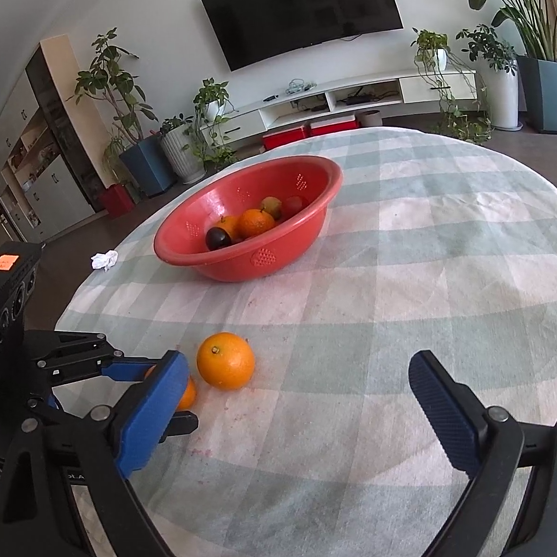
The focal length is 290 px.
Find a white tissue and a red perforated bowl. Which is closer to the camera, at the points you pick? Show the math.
White tissue: at (102, 261), depth ≈ 39.0 cm
Red perforated bowl: at (313, 178), depth ≈ 30.4 cm
Comparison: 30.4 < 39.0
Answer: red perforated bowl
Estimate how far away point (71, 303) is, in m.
0.355
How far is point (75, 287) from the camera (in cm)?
169.6
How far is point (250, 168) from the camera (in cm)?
34.6
